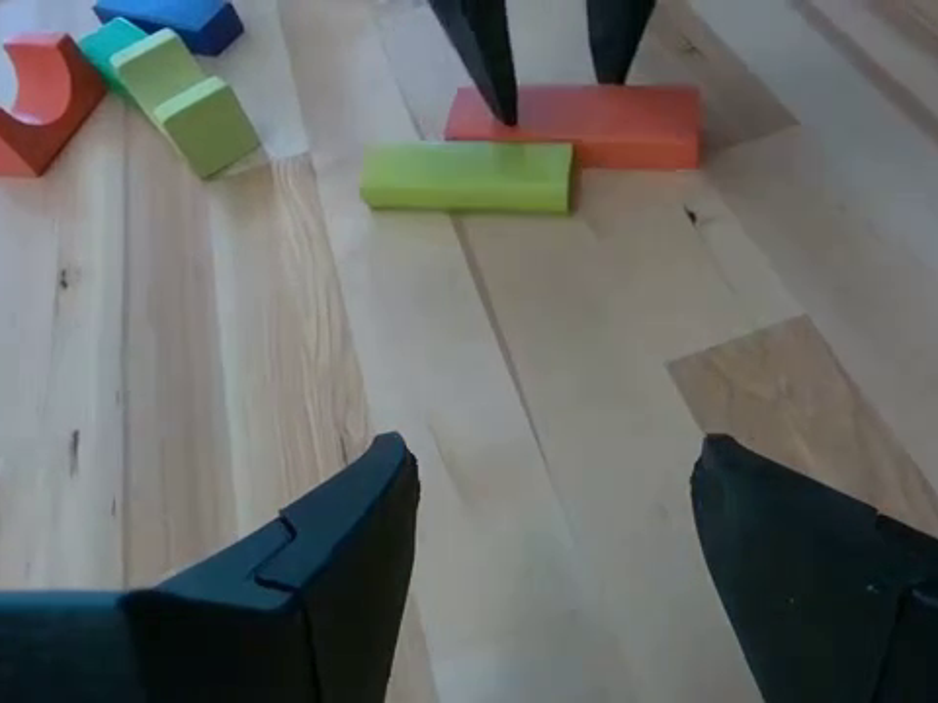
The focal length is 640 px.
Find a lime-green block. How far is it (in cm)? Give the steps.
Location: (469, 174)
Endpoints: (362, 174), (569, 179)
Span in the image = √((569 − 362)² + (179 − 174)²) = 207 px
Real span ≈ 7.5 cm
Distance from the camera = focal length × real span / span in the image = 640 × 7.5 / 207 = 23.2 cm
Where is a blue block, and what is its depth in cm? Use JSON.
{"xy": [204, 36], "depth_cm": 29.3}
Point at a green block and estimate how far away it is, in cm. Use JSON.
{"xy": [118, 36], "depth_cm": 28.8}
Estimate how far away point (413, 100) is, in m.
0.266
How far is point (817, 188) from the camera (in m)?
0.213
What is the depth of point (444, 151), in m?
0.228
